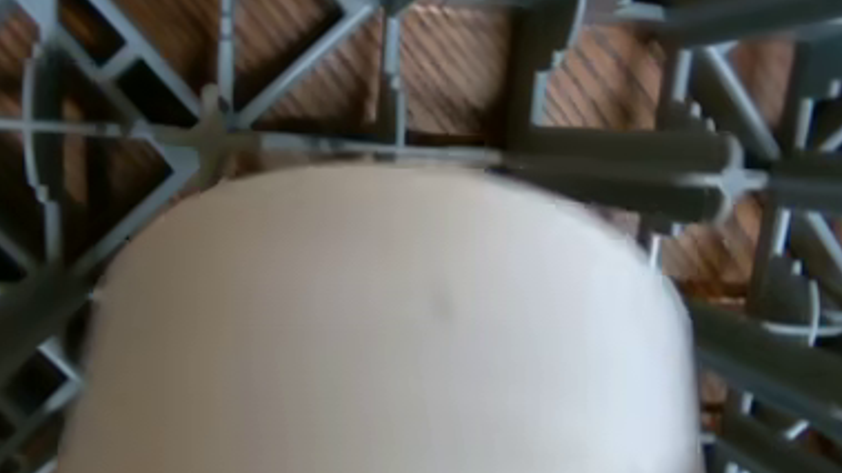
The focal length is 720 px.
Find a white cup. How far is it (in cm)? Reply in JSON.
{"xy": [378, 431], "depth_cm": 6.3}
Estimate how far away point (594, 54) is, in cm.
18.7
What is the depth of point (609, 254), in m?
0.081
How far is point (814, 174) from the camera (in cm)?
17.6
